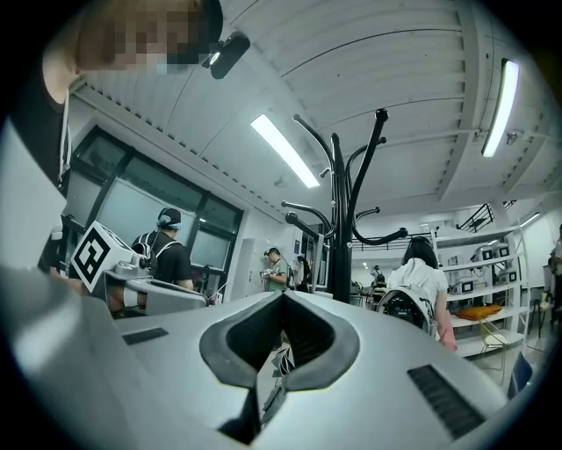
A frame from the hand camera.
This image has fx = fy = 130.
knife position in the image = no knife in view
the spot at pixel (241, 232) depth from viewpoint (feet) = 9.5
